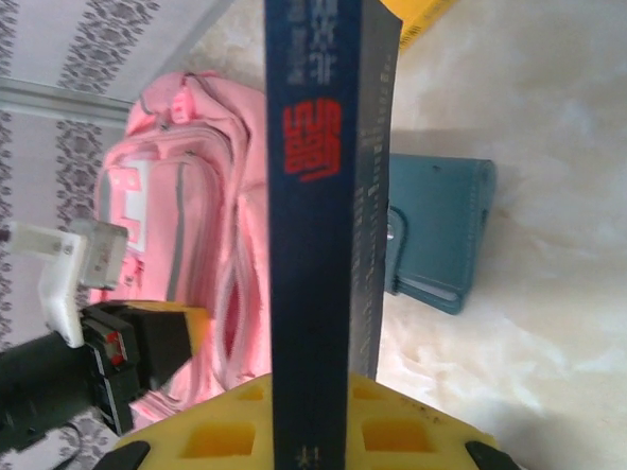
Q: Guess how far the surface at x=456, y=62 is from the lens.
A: 8.9 inches
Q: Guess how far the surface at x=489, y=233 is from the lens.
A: 8.3 inches
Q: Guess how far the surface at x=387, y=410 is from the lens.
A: 2.8 inches
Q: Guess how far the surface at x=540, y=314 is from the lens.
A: 7.6 inches
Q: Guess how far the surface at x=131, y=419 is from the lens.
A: 10.1 inches
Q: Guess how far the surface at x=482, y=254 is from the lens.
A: 8.5 inches
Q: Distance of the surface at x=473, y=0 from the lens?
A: 8.6 inches
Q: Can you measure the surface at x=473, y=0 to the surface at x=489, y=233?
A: 4.8 inches
